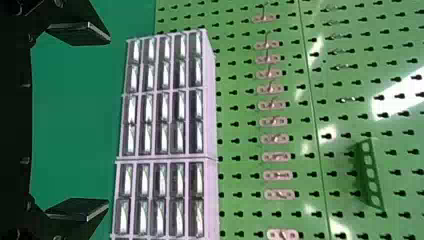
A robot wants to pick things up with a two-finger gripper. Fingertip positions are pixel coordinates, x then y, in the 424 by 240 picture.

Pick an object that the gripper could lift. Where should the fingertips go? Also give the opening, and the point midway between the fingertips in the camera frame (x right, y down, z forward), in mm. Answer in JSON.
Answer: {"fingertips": [[359, 178], [390, 181]], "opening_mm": 64, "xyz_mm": [377, 135, 498]}

